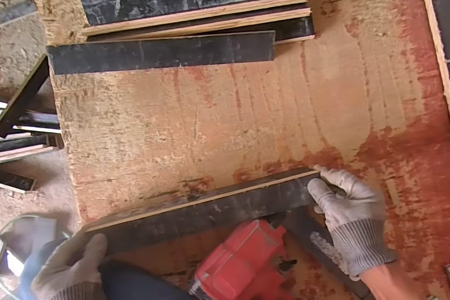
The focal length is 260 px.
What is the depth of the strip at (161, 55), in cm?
43.7
